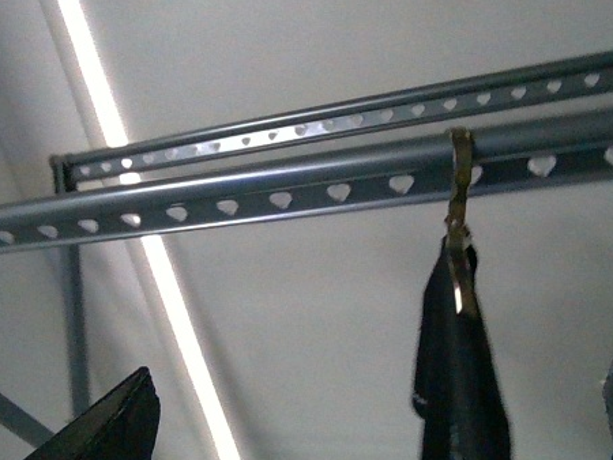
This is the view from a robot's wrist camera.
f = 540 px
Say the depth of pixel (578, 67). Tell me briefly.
The depth is 78.1 cm.

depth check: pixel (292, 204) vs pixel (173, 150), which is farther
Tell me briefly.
Pixel (173, 150), by depth.

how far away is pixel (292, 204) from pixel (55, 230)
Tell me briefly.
Approximately 23.4 cm.

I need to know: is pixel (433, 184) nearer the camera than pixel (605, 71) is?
yes

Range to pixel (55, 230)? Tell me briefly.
Pixel (55, 230) sits about 51.7 cm away.

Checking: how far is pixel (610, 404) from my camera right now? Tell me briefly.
I'd estimate 9.5 cm.

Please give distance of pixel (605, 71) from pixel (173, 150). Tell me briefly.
About 69.0 cm.

